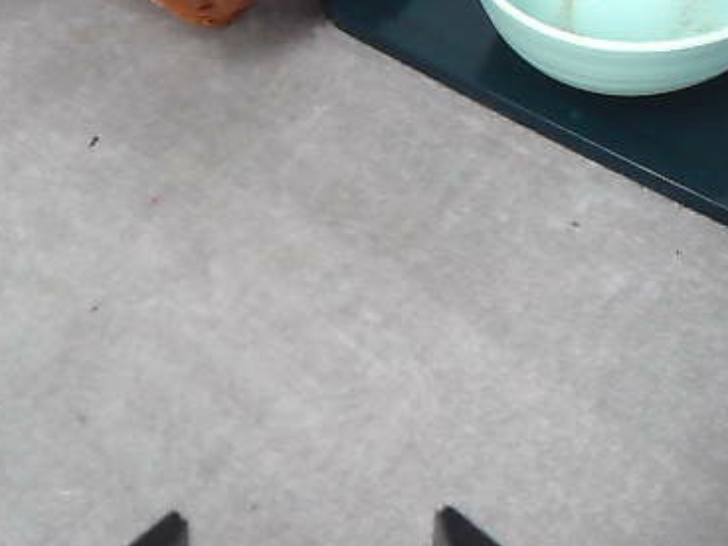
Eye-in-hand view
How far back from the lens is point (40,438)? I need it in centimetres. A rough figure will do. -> 32 cm
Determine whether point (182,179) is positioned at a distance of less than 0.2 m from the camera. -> no
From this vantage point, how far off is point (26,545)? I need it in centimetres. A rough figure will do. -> 30 cm
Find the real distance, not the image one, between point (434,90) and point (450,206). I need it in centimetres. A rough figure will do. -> 5 cm
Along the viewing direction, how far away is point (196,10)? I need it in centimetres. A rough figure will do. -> 37 cm
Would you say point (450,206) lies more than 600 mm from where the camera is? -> no
